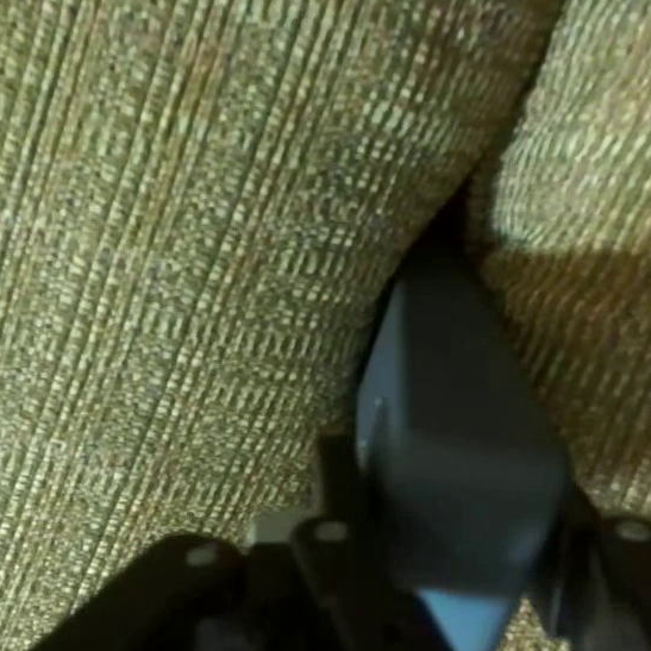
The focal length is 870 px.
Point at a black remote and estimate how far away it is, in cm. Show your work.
Location: (469, 446)
Endpoints: (375, 487), (556, 431)
Apparent span = √((556 - 375)² + (487 - 431)²) = 189 px
True span ≈ 3.1 cm
Depth = focal length × true span / apparent span = 870 × 3.1 / 189 = 14.3 cm
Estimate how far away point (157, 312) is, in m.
0.195
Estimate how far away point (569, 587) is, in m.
0.134
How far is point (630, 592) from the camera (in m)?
0.105
